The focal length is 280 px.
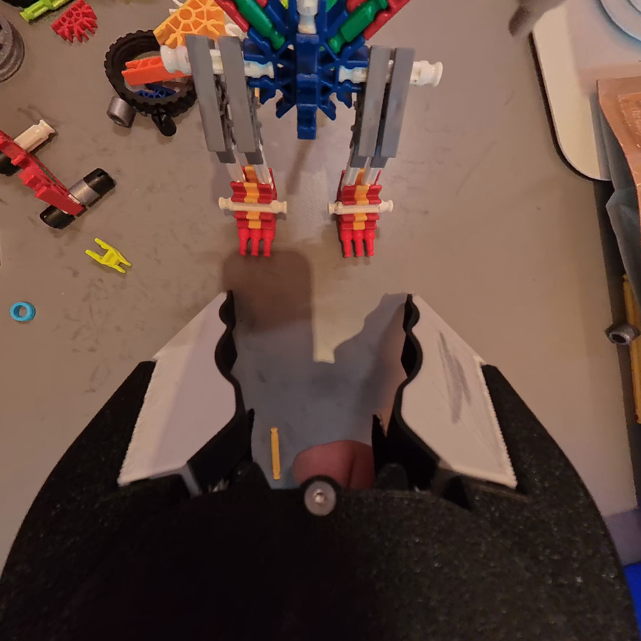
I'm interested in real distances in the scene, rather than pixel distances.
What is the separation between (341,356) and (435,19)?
0.677 feet

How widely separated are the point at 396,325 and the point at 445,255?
0.162ft

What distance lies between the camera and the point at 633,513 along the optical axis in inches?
6.11

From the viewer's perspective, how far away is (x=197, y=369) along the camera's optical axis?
0.281 ft

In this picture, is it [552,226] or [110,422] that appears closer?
[110,422]

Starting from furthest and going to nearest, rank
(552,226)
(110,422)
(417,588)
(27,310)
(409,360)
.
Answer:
(552,226), (27,310), (409,360), (110,422), (417,588)

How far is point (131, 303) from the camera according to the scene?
0.481ft

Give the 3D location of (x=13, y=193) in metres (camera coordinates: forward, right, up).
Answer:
(0.145, -0.160, 0.067)

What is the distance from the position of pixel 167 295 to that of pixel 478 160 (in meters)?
0.193

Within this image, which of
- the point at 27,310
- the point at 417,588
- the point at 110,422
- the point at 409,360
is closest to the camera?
the point at 417,588

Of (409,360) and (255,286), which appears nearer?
(409,360)

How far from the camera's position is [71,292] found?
5.70 inches

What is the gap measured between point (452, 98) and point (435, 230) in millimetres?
80

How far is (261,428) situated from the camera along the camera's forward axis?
0.147 m

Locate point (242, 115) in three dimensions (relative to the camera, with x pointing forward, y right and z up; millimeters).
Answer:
(92, -26, 68)

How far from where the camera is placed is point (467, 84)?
0.537 ft

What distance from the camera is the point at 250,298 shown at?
0.494ft

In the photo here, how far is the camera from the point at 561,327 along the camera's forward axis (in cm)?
15.9

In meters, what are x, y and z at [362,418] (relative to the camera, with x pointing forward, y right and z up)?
(0.150, 0.023, -0.053)

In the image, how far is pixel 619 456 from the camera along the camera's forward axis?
0.514 ft

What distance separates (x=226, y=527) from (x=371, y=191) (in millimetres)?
139

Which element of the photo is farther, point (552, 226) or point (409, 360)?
point (552, 226)

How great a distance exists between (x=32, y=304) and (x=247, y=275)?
11.0 centimetres
